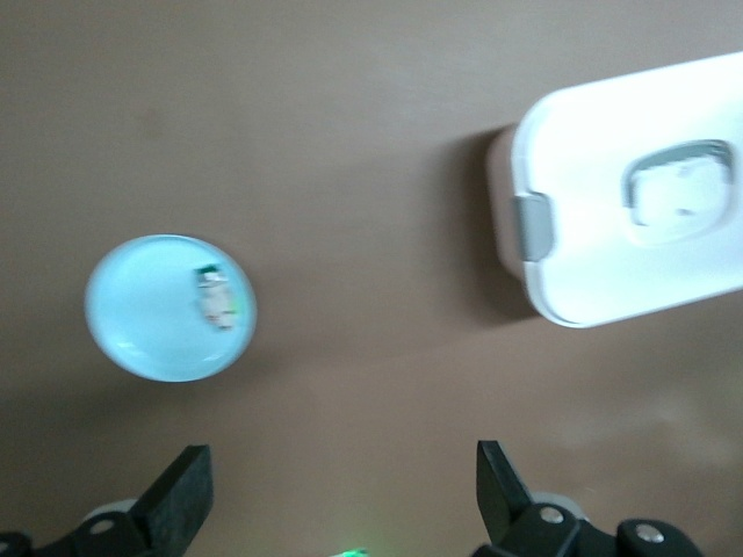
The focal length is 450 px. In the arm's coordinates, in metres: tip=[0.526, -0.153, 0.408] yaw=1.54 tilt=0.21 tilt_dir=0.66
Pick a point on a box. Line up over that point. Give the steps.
Box: at (627, 232)
Going straight down, the gripper lands at: (321, 253)
Offset right in the image ≈ 0.307 m
Offset up in the image ≈ 0.032 m
Image right, in the arm's axes = (cos(yaw), sin(yaw)) = (cos(1.54), sin(1.54)) = (0.031, 1.000)
Image up, in the arm's axes = (-sin(yaw), cos(yaw)) = (-1.000, 0.031)
Move = offset right * image right + offset up * image up = 0.307 * (0.031, 1.000) + 0.032 * (-1.000, 0.031) = (-0.022, 0.308) m
New position = tip + move = (0.526, -0.153) + (-0.022, 0.308) = (0.504, 0.155) m
Distance to move = sqrt((-0.022)^2 + 0.308^2) = 0.309 m
Lined up before moving (within 0.02 m)? 0.309 >= 0.02, so no
